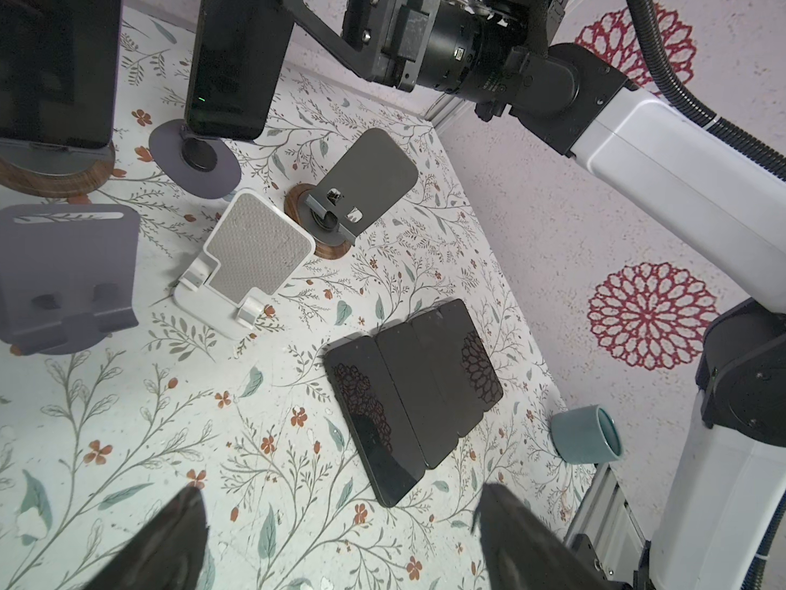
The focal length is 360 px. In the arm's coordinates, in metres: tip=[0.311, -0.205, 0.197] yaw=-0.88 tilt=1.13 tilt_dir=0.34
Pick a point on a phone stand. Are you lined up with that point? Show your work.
Phone stand: at (47, 285)
Going straight down, the gripper lands at: (161, 524)
Offset right in the picture ~ -0.094 m
Offset up in the picture ~ 0.098 m
Picture right, in the arm's axes = (cos(yaw), sin(yaw)) = (cos(-0.88), sin(-0.88)) = (0.637, -0.771)
Picture up, in the arm's axes = (-sin(yaw), cos(yaw)) = (0.771, 0.637)
Move = offset right * picture right + offset up * picture up = -0.094 * (0.637, -0.771) + 0.098 * (0.771, 0.637) = (0.016, 0.135) m
Goal = tip + move = (0.311, -0.205) + (0.016, 0.135) = (0.327, -0.070) m
Length of the move = sqrt(0.016**2 + 0.135**2) = 0.136 m
Lined up (within 0.02 m)? 0.136 >= 0.02, so no
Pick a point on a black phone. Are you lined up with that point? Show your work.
Black phone: at (33, 33)
Going straight down, the gripper lands at: (161, 524)
Offset right in the picture ~ -0.139 m
Offset up in the picture ~ 0.204 m
Picture right, in the arm's axes = (cos(yaw), sin(yaw)) = (cos(-0.88), sin(-0.88)) = (0.637, -0.771)
Picture up, in the arm's axes = (-sin(yaw), cos(yaw)) = (0.771, 0.637)
Move = offset right * picture right + offset up * picture up = -0.139 * (0.637, -0.771) + 0.204 * (0.771, 0.637) = (0.069, 0.237) m
Goal = tip + move = (0.311, -0.205) + (0.069, 0.237) = (0.380, 0.032) m
Length of the move = sqrt(0.069**2 + 0.237**2) = 0.247 m
Lined up (within 0.02 m)? 0.247 >= 0.02, so no
